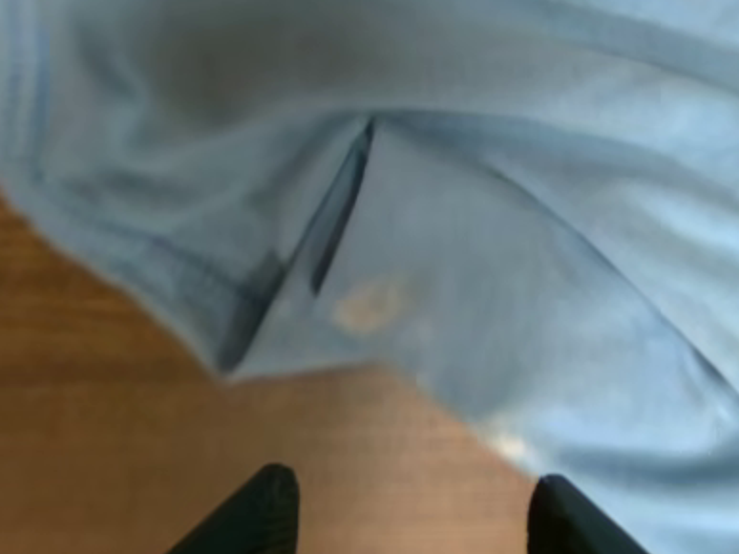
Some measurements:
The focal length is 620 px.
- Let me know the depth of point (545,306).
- The estimated depth of point (545,306) from the camera is 171mm.
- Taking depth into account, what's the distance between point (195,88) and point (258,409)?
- Taking depth into account, point (195,88) and point (258,409) are 94mm apart.
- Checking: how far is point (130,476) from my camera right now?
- Point (130,476) appears at a camera distance of 203mm.
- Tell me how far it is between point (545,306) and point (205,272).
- The distance of point (545,306) from point (205,272) is about 94mm.
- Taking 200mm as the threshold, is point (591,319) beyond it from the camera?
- No
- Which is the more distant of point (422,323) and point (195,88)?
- Of the two, point (422,323) and point (195,88), the farther is point (422,323).
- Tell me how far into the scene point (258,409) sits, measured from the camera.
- In camera coordinates, point (258,409) has a depth of 190mm.
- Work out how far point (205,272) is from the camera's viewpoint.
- From the viewpoint of this photo, point (205,272) is 170mm away.
